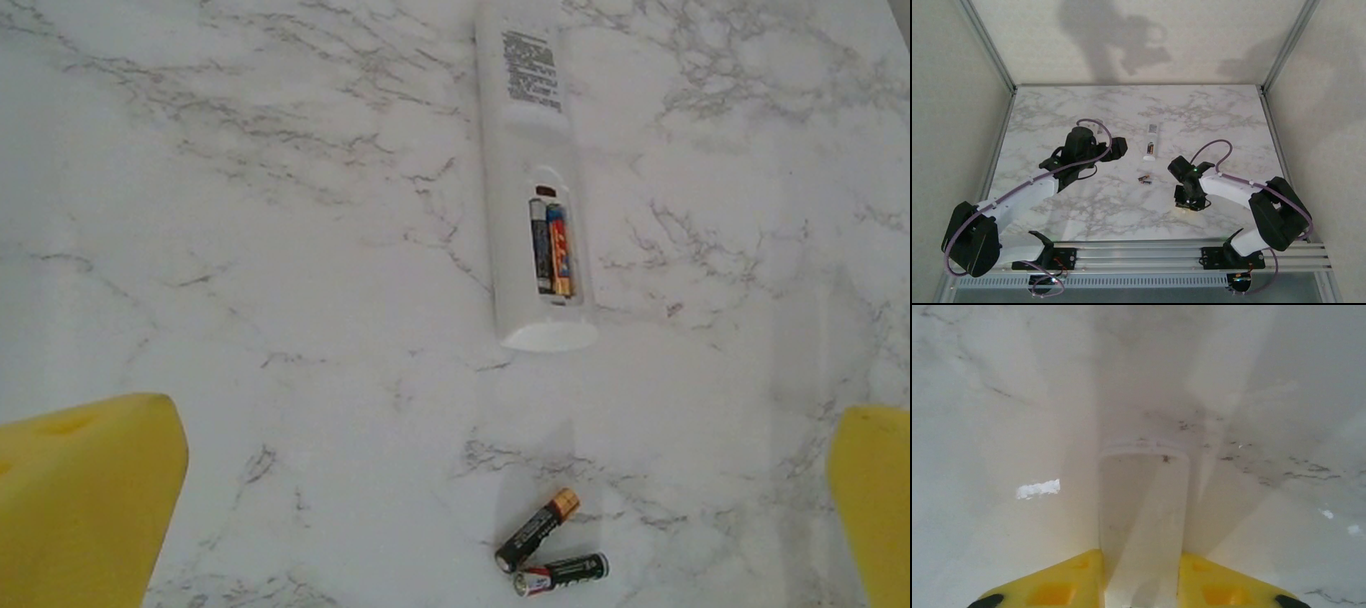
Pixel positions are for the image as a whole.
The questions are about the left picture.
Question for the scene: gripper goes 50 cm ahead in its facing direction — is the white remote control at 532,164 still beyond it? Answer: Nope.
